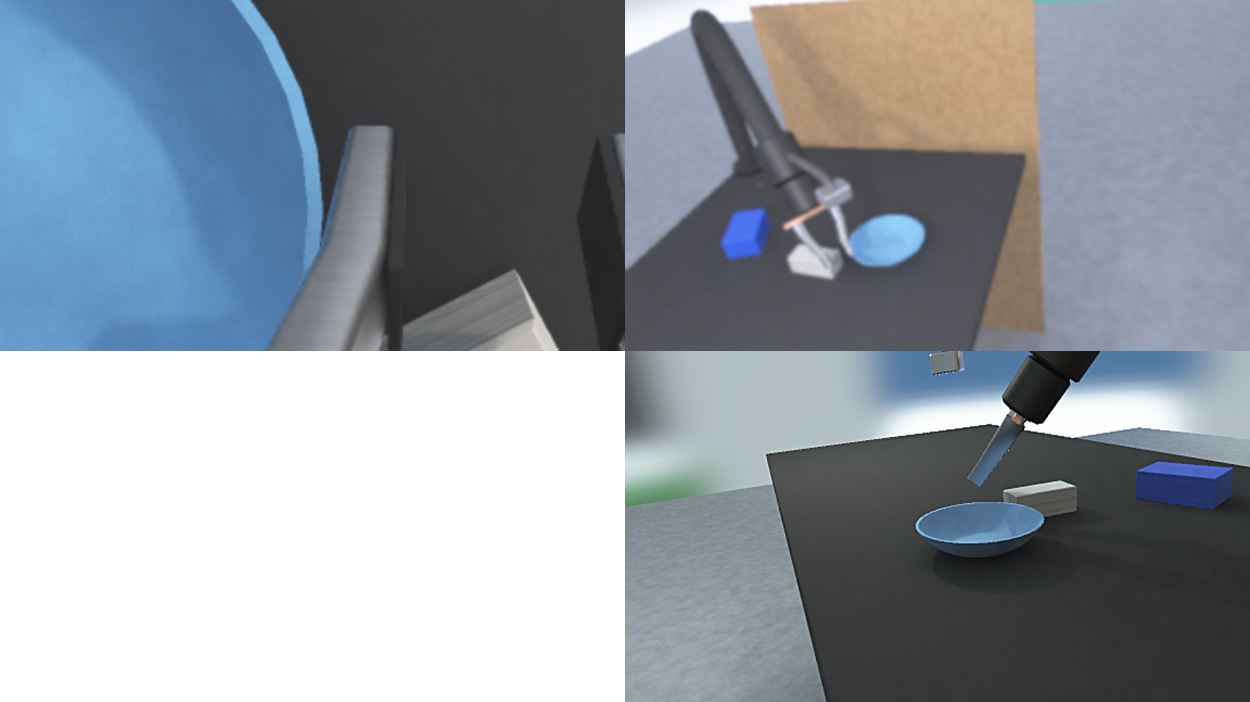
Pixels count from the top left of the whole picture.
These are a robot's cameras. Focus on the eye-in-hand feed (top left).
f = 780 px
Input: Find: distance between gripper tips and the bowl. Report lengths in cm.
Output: 11.2
